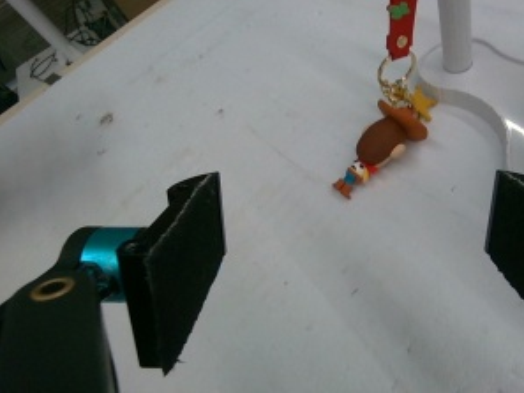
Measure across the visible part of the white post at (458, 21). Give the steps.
Actual span ~ 1.9 cm
Opposite edges: (441, 22), (470, 21)
Span in the image = sqrt((470 - 441)**2 + (22 - 21)**2) = 29 px
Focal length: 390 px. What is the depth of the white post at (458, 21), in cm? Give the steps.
Depth = focal length * actual span / span in the image = 390 * 1.9 / 29 = 25.6 cm
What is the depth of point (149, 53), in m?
0.49
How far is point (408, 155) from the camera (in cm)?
26.2
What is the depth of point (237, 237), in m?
0.27
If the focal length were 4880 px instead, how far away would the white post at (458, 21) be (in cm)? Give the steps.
Depth = focal length * actual span / span in the image = 4880 * 1.9 / 29 = 319.7 cm
